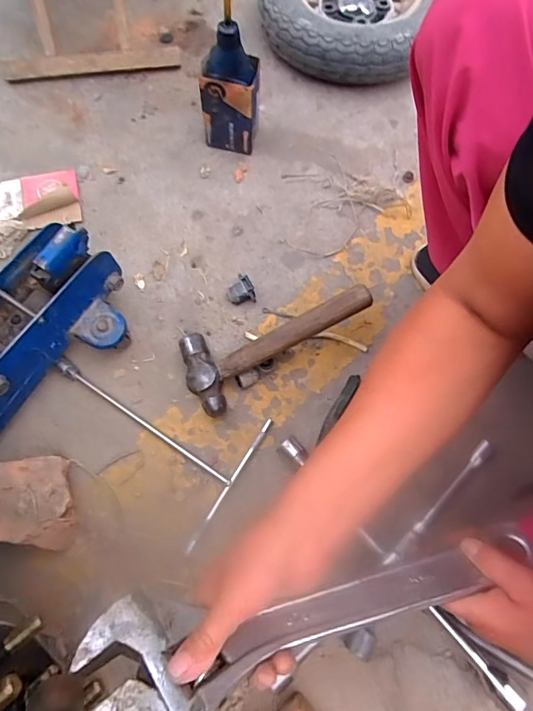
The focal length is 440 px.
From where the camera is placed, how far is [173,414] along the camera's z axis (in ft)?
1.88

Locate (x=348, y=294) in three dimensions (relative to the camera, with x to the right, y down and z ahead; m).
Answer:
(0.100, -0.077, 0.538)

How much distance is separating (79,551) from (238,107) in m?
0.61

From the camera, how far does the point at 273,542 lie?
1.067ft

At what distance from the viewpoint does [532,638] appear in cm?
34.6

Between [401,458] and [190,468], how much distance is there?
0.29 m

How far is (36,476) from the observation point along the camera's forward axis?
0.49 metres

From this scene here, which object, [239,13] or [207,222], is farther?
[239,13]

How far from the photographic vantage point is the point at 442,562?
381 millimetres

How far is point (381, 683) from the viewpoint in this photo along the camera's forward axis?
1.639 feet

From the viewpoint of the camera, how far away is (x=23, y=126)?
0.70 metres

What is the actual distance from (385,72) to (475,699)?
83.6 cm

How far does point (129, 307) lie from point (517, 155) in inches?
19.61

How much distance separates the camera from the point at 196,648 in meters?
0.31

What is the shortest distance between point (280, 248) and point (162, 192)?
206mm

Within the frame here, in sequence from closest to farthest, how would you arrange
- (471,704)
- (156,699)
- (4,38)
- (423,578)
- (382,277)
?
(156,699) → (423,578) → (471,704) → (382,277) → (4,38)

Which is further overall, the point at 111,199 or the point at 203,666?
the point at 111,199

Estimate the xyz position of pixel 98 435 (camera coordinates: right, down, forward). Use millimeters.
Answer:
(-208, 96, 555)

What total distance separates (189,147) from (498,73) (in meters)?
0.53

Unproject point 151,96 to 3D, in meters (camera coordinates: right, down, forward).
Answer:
(-0.198, -0.448, 0.724)

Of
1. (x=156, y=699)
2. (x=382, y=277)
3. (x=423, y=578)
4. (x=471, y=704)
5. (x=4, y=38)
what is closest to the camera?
(x=156, y=699)

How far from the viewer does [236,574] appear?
12.75 inches

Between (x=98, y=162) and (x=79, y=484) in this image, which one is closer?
(x=79, y=484)
